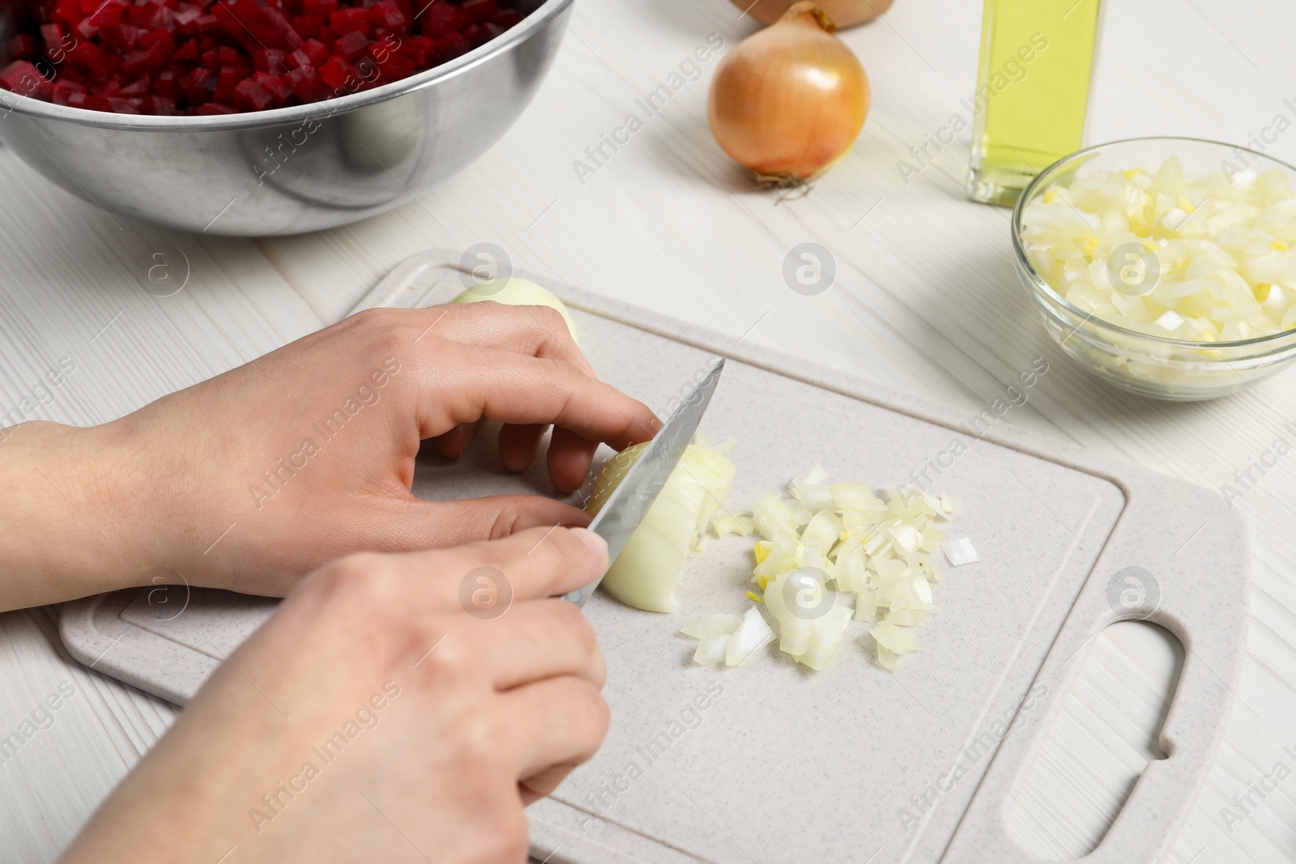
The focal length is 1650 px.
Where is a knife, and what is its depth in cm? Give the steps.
Pixel: (650, 474)
Edge pixels: (572, 602), (722, 358)
Apparent size = √((722 − 572)² + (602 − 358)²) = 286 px
Actual size ≈ 10.1 cm
Depth = focal length × actual size / apparent size = 1650 × 10.1 / 286 = 58.3 cm
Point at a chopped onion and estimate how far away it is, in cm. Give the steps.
Pixel: (664, 524)
Edge pixels: (628, 602), (704, 438)
Apparent size = √((704 − 628)² + (602 − 438)²) = 181 px
Actual size ≈ 6.6 cm
Depth = focal length × actual size / apparent size = 1650 × 6.6 / 181 = 60.2 cm
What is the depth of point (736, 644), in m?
0.589
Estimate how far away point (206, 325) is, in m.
0.729
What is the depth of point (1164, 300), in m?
0.634
